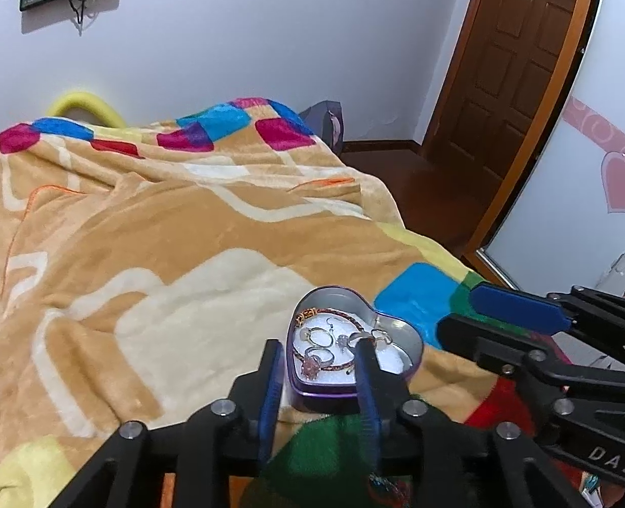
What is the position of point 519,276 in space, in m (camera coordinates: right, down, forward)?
(0.853, 0.082, 1.080)

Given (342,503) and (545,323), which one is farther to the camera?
(342,503)

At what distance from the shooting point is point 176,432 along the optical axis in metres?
0.07

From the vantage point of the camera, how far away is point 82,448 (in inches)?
4.53

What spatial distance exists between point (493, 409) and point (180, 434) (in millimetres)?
231

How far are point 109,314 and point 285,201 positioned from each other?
0.23 m

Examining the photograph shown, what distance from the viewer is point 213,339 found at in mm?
228

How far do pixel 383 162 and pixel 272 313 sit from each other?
1.82 metres

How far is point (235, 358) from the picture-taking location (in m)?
0.22

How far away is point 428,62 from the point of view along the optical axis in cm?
165.6

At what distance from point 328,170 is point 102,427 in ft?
1.82

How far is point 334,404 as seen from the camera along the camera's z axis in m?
0.18

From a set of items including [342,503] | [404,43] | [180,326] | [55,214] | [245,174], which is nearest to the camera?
[342,503]

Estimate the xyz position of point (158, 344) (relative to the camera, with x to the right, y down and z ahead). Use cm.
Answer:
(-11.9, 6.8, 21.3)

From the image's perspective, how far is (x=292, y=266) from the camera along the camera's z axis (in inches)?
11.69

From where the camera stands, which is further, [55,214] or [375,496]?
[55,214]

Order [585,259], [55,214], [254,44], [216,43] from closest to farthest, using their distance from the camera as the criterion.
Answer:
[55,214] → [585,259] → [216,43] → [254,44]

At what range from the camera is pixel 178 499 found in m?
0.04

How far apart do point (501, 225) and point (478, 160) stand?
0.79 m

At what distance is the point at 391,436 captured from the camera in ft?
0.23

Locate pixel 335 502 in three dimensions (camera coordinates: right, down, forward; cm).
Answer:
(1.3, 15.0, 14.5)

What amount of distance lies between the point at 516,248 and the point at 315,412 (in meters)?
1.21

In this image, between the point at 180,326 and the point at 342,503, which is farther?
the point at 180,326
